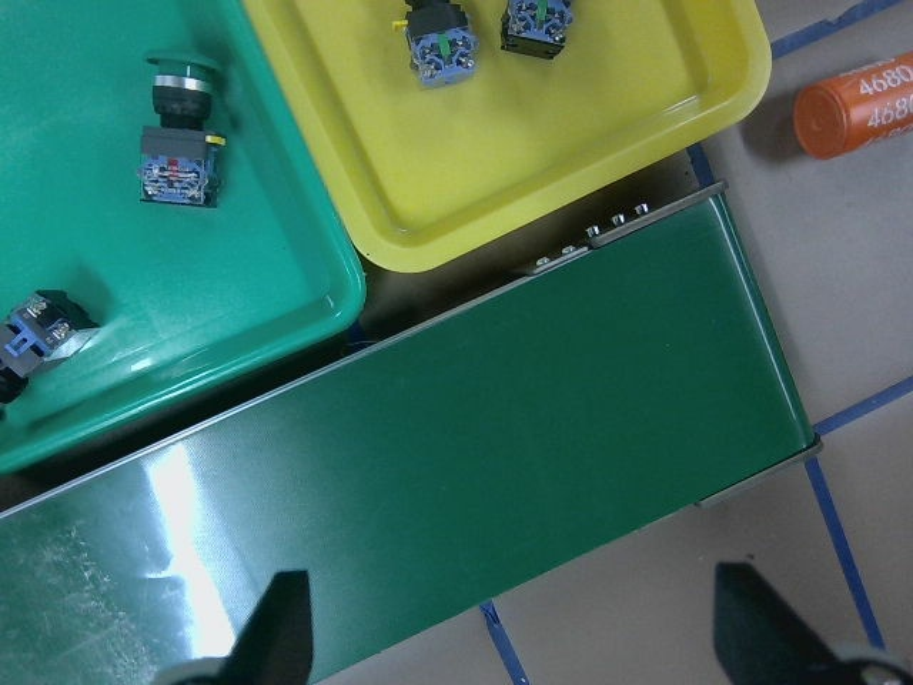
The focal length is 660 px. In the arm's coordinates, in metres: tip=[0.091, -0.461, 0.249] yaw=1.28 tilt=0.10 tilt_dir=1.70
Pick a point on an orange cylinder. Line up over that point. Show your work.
Orange cylinder: at (850, 110)
Going straight down, the gripper lands at: (449, 430)
Error right in the image ≈ 0.232 m
Error up in the image ≈ 0.167 m
Image right, in the arm's axes = (cos(yaw), sin(yaw)) = (cos(1.28), sin(1.28)) = (0.287, 0.958)
Image up, in the arm's axes = (-sin(yaw), cos(yaw)) = (-0.958, 0.287)
Move = error right * image right + error up * image up = 0.232 * (0.287, 0.958) + 0.167 * (-0.958, 0.287) = (-0.093, 0.270) m
New position = tip + move = (0.091, -0.461) + (-0.093, 0.270) = (-0.002, -0.191) m
Length of the move = sqrt((-0.093)^2 + 0.270^2) = 0.286 m
Lined up already (within 0.02 m)? 0.286 >= 0.02, so no
